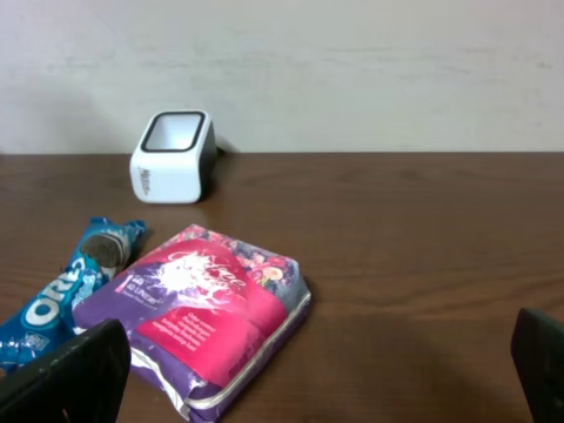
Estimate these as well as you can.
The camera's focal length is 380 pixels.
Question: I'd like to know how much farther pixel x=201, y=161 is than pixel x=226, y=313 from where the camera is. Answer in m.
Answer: About 0.228 meters.

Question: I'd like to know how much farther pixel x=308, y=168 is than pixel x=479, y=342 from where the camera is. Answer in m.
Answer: About 0.282 meters.

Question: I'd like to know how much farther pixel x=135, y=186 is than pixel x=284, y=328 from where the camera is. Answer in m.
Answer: About 0.208 meters.

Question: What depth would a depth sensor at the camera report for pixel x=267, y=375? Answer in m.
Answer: About 0.273 meters.

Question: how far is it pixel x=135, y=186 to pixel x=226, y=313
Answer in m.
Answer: About 0.292 meters.

